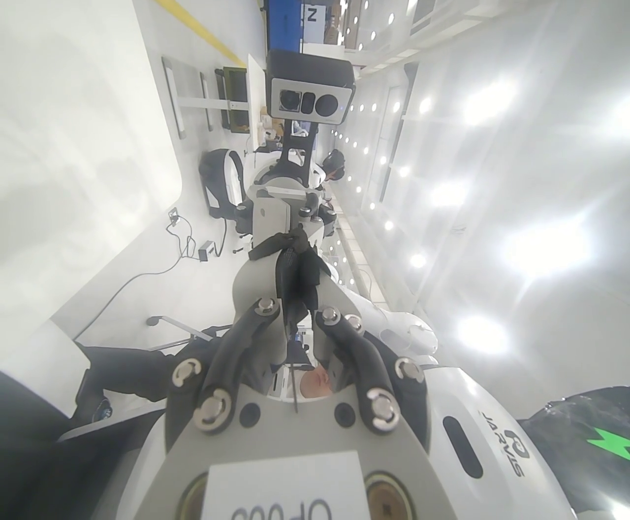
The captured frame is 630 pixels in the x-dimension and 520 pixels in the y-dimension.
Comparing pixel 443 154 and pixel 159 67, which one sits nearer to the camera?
pixel 159 67

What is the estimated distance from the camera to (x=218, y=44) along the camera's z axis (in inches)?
97.68

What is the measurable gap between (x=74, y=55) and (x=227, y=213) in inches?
86.97

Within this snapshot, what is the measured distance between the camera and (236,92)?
2566 millimetres

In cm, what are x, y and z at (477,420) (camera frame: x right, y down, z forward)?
(26.4, 24.5, 33.2)

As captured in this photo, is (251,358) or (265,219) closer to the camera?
(251,358)

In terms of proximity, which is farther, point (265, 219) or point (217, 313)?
point (217, 313)

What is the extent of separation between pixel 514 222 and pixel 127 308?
4540 mm

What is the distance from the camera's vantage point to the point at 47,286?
0.805 feet

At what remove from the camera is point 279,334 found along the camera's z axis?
9.6 centimetres

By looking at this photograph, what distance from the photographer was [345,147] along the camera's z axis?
665.7 cm

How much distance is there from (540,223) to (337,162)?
284.9 centimetres

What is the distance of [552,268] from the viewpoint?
274.3cm

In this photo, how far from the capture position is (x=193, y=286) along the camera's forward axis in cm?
206.4

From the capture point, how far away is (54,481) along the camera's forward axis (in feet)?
1.435

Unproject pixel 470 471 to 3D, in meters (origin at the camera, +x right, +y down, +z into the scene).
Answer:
(0.227, 0.289, 0.298)

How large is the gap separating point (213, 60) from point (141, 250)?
2.322m
